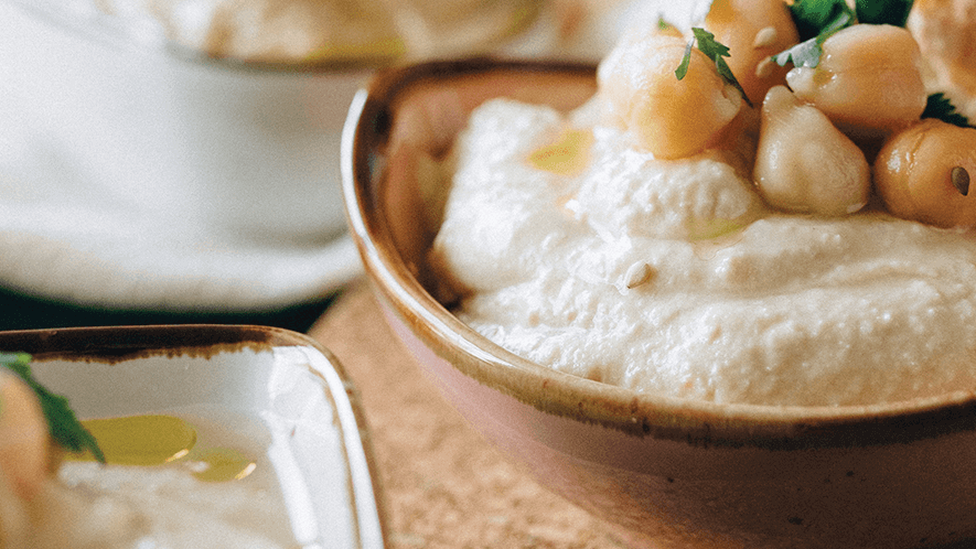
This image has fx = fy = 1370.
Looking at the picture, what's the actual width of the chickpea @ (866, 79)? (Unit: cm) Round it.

1 cm

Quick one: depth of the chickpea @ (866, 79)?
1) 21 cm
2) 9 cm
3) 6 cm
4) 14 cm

4

